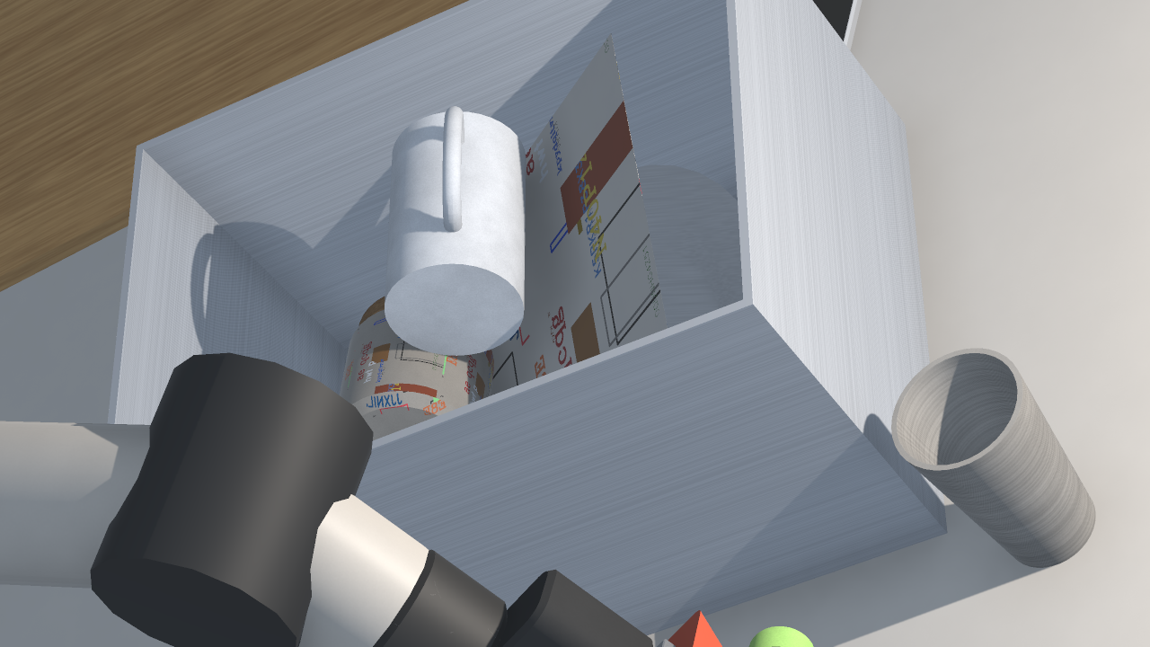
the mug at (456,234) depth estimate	1.8 meters
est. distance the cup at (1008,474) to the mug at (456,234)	0.3 meters
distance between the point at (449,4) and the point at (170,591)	2.2 meters
